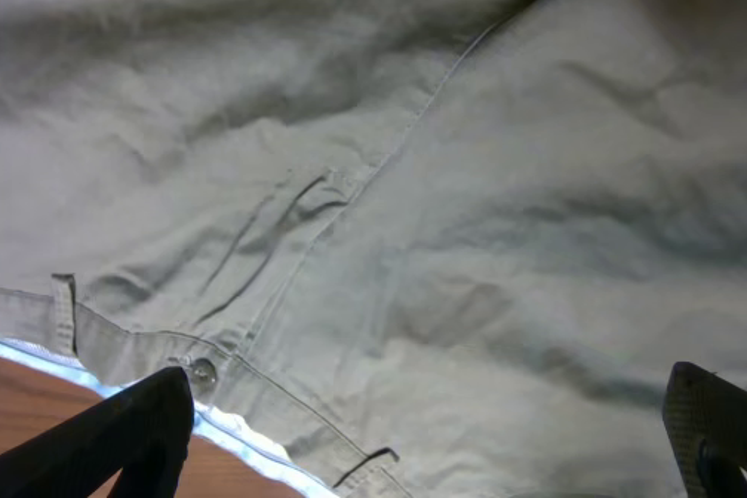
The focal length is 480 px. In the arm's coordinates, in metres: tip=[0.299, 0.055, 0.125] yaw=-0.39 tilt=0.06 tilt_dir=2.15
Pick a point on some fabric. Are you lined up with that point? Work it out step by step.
Fabric: pixel (446, 191)
Where the gripper would land: (441, 190)
Offset right in the image ≈ 0.003 m
Offset up in the image ≈ -0.001 m
Image right, in the arm's axes = (cos(yaw), sin(yaw)) = (cos(-0.39), sin(-0.39)) = (0.925, -0.380)
Image up, in the arm's axes = (-sin(yaw), cos(yaw)) = (0.380, 0.925)
Move = offset right · image right + offset up · image up = 0.003 · (0.925, -0.380) + (-0.001) · (0.380, 0.925) = (0.002, -0.002) m
Target = tip + move = (0.299, 0.055) + (0.002, -0.002) = (0.301, 0.053) m
Distance to move = √(0.002² + (-0.002)²) = 0.003 m
Lined up (within 0.02 m)? 0.003 < 0.02, so yes
